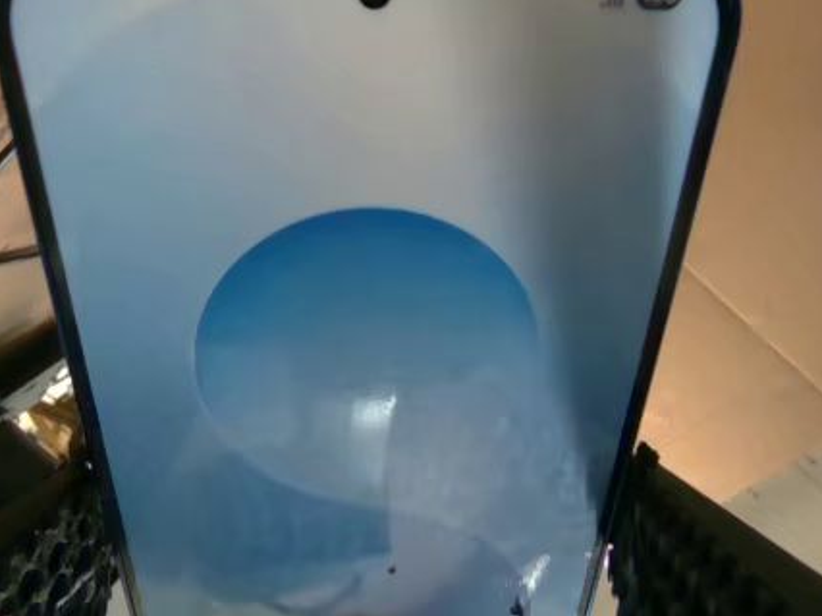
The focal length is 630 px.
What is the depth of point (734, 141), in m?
0.717
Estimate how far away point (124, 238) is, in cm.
7.4
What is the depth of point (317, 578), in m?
0.095
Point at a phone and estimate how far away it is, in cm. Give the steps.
Pixel: (363, 128)
Endpoints: (47, 271), (674, 280)
Size in the image = √((674 - 47)² + (280 - 271)²) = 627 px
Actual size ≈ 7.6 cm
Depth = focal length · actual size / size in the image = 630 · 7.6 / 627 = 7.6 cm
